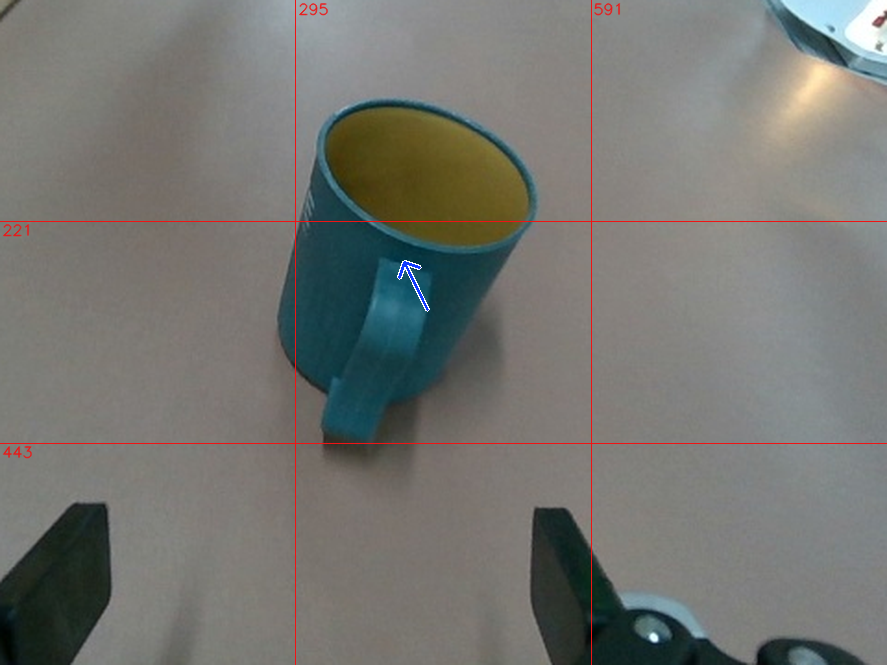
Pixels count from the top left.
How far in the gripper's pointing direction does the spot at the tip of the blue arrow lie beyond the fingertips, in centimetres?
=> around 6.5 cm
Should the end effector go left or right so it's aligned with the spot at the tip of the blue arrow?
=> right
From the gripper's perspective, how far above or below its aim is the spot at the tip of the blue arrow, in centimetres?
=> 5.3 cm up
